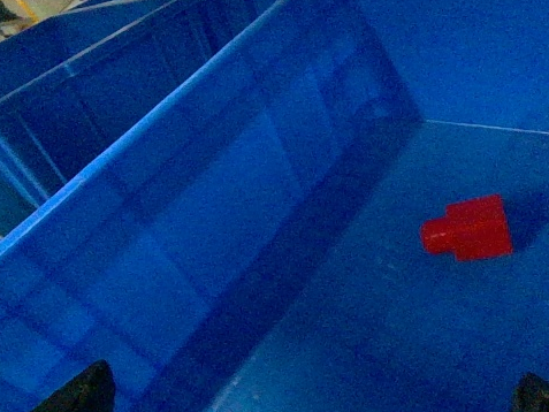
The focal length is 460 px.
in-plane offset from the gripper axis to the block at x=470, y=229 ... 121 millimeters right, 76 millimeters down.
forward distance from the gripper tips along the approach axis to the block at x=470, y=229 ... 194 millimeters.
